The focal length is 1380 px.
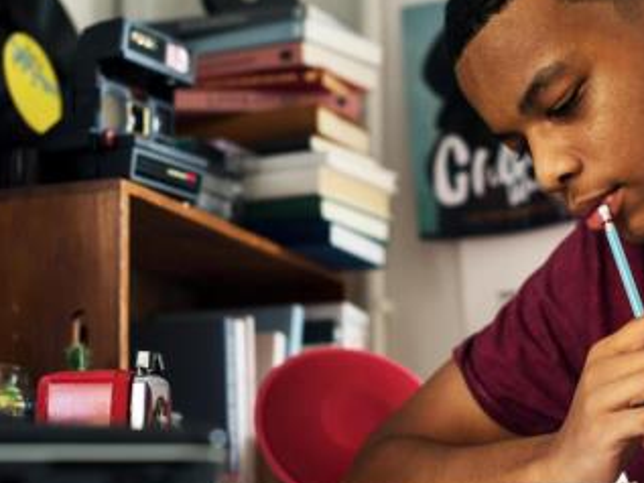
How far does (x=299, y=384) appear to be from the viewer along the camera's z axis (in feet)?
5.15

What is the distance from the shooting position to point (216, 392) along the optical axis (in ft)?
5.49

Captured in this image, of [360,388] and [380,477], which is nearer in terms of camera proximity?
[380,477]

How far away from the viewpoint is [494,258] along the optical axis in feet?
6.73

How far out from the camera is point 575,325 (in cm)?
127

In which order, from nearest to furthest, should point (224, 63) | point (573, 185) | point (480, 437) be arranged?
point (573, 185), point (480, 437), point (224, 63)

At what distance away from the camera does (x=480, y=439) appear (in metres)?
1.28

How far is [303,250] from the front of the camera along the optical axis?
185 cm

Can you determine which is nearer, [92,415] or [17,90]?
[92,415]

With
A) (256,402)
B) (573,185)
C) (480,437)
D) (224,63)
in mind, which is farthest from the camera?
(224,63)

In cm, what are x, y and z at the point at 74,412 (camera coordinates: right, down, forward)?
(-19, 13, 109)

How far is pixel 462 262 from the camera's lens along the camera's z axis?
81.8 inches

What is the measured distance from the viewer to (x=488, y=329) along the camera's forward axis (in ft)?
4.39

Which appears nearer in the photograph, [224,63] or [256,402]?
[256,402]

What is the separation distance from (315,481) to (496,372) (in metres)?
0.34

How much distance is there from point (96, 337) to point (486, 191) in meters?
0.81

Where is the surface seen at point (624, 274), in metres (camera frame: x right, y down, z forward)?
(0.24, 0.03, 1.08)

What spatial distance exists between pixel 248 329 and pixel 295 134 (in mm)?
287

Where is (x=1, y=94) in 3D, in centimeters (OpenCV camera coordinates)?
(-37, -17, 158)

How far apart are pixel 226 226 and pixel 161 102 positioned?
17 centimetres

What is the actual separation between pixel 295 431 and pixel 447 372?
296 millimetres

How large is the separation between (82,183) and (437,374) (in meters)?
0.43

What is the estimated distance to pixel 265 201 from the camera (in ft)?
5.98
